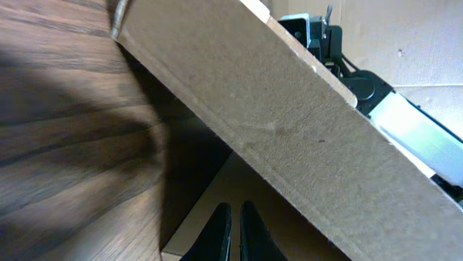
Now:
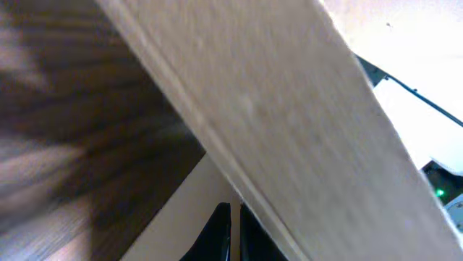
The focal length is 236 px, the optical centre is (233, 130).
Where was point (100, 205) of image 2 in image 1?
[168, 165]
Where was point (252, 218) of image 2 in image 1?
on the gripper
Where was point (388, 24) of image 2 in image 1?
[400, 50]
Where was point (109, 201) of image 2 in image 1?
[173, 165]
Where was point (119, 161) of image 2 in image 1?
[182, 132]
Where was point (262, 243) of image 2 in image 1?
on the gripper
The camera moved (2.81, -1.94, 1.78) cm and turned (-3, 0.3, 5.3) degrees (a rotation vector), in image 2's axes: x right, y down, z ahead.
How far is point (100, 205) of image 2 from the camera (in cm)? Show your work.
Same point in image 1: (168, 165)
Lens distortion: small
Without the rotation = (168, 165) rotated by (3, -0.3, -5.3) degrees = (170, 158)
Shift in x = 170 - 100 = 70 px
Pixels from centre = 170 - 233 = -63 px
Depth = (focal length * move right - pixels from centre * move ahead) / shift = (236 * 2.81 - (-63) * 1.78) / 70 = (663.16 - (-112.14)) / 70 = 775.3 / 70 = 11.1 cm
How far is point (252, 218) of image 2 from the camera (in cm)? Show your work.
Same point in image 1: it moves with the camera, so can't triangulate
Estimated depth: about 7.5 cm
